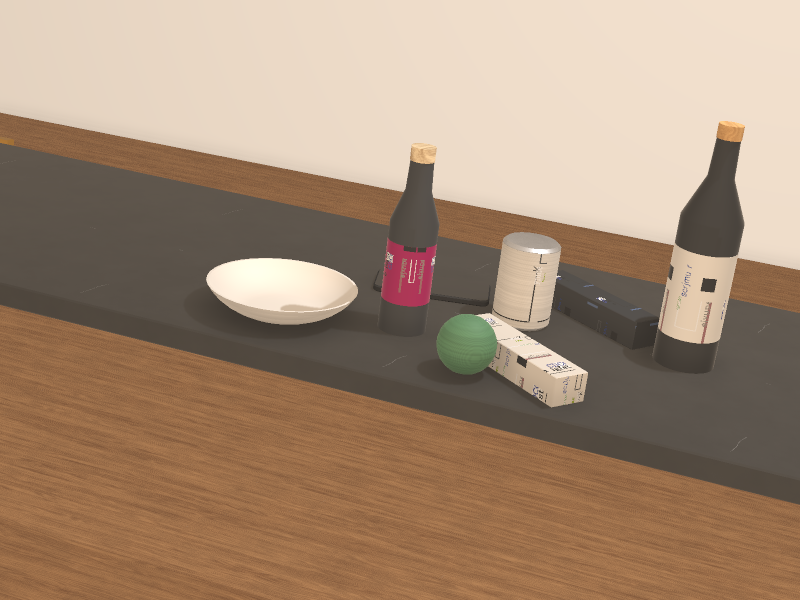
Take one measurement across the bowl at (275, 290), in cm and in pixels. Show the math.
Real size ≈ 17.9 cm
Edge pixels: (208, 284), (354, 298)
Apparent size = √((354 − 208)² + (298 − 284)²) = 147 px
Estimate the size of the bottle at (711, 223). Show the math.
Real size ≈ 30.5 cm
Edge pixels: (682, 371), (731, 122)
Apparent size = √((731 − 682)² + (371 − 122)²) = 254 px
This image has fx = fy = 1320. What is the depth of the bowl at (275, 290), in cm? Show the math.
Distance from the camera = focal length × real size / apparent size = 1320 × 17.9 / 147 = 160.7 cm
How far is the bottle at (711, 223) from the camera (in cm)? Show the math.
Distance from the camera = focal length × real size / apparent size = 1320 × 30.5 / 254 = 158.5 cm
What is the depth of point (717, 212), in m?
1.543
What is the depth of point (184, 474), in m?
3.009
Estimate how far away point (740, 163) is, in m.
4.977
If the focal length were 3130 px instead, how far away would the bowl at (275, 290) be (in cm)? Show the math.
Distance from the camera = focal length × real size / apparent size = 3130 × 17.9 / 147 = 381.1 cm
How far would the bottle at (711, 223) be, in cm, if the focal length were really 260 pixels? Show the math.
Distance from the camera = focal length × real size / apparent size = 260 × 30.5 / 254 = 31.2 cm
